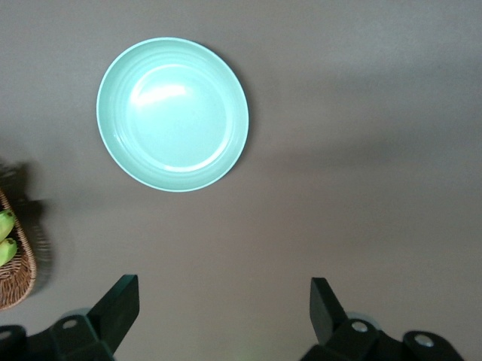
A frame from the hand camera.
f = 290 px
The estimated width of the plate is 19.9 centimetres.
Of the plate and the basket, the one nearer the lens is the plate.
